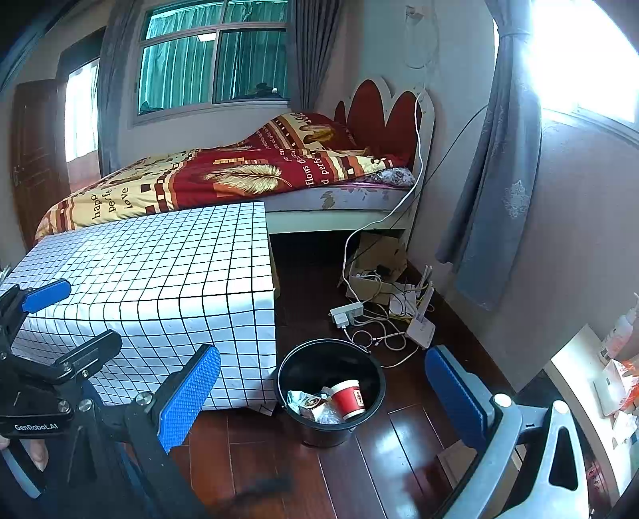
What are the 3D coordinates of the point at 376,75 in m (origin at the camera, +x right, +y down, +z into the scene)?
(0.373, -1.388, 1.254)

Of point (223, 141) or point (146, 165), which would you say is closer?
point (146, 165)

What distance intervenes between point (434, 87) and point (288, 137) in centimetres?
105.4

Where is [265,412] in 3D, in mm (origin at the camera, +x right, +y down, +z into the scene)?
(-165, 397, 613)

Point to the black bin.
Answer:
(319,432)

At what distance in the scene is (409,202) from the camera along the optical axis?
108.5cm

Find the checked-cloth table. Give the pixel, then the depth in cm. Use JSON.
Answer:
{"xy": [159, 272], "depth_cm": 44.9}

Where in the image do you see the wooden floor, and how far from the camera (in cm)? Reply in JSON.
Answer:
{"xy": [263, 463], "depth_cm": 50.3}

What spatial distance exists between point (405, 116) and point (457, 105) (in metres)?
0.321

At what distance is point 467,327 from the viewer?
872 millimetres

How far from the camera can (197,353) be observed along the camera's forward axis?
0.098 metres

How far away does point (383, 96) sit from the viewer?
1.169 metres

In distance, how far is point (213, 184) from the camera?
2.637 feet

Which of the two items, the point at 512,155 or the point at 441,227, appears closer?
the point at 512,155

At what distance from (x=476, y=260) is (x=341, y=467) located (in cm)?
70.5

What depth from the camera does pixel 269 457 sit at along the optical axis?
0.519 meters

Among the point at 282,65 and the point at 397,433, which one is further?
the point at 282,65

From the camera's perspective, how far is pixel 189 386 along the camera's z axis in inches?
3.21

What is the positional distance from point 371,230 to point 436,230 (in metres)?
0.331

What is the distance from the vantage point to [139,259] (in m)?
0.487
